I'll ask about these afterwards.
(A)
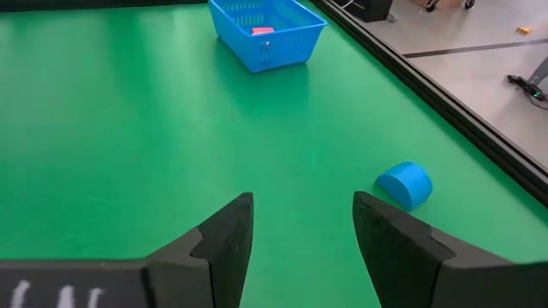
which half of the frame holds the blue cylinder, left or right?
Right

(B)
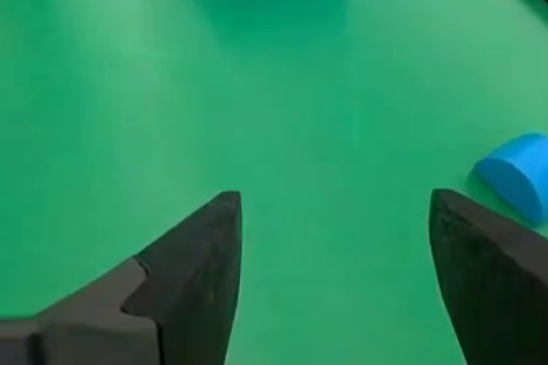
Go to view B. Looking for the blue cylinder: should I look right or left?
Right

